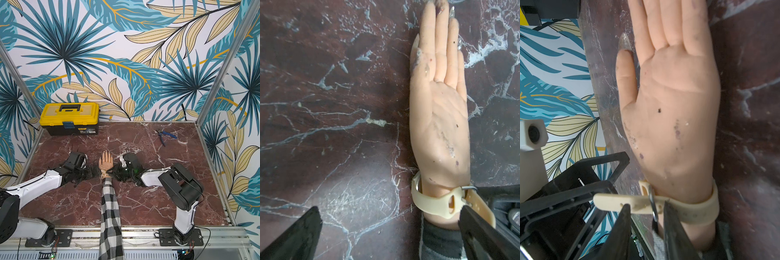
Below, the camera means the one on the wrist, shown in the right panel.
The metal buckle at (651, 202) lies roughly 0.006 meters from the fingertips.
